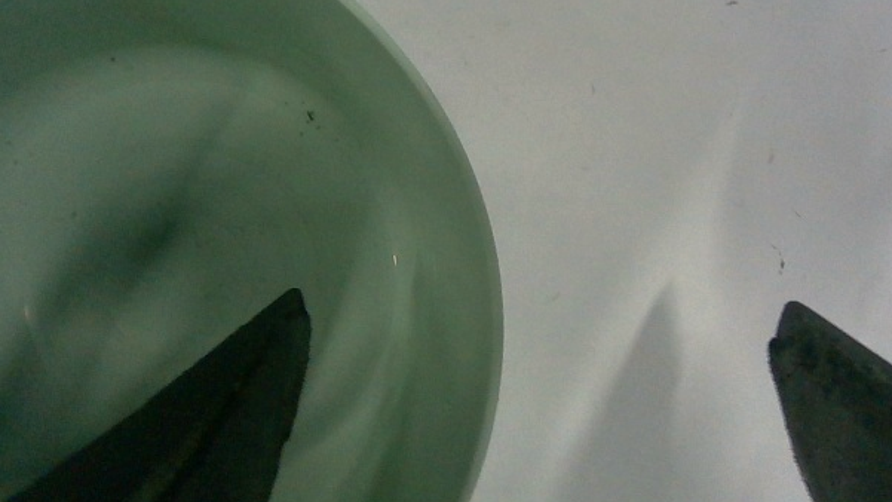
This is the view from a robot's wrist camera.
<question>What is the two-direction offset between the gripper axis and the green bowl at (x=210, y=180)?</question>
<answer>Left 0.063m, then up 0.011m.</answer>
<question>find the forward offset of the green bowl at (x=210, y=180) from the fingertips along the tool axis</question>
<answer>0.026m.</answer>
